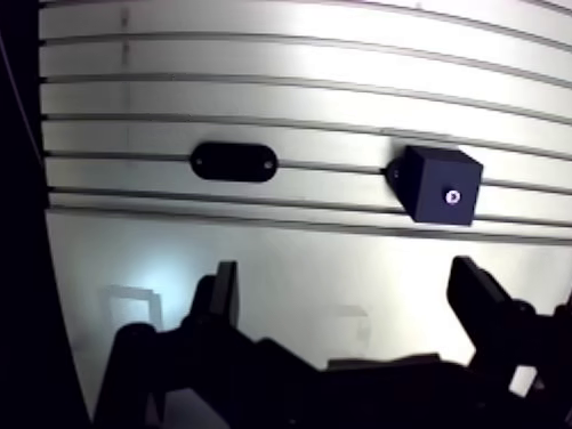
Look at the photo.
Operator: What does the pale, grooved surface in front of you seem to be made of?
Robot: Metal, possibly aluminium
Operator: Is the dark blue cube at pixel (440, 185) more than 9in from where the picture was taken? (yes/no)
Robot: Yes.
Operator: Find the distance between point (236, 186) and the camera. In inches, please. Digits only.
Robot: 21.2
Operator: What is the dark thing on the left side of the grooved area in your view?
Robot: A flat oval plate with two small holes or screws
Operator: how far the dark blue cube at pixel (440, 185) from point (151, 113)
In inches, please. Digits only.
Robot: 13.6
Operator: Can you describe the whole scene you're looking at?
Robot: I'm looking at a pale, shiny surface with long dark grooves running across its upper part. A flat dark oval plate and a dark block with a bright round spot on it sit on the grooved area. My dark gripper fingers are visible along the bottom, open and apparently holding nothing.
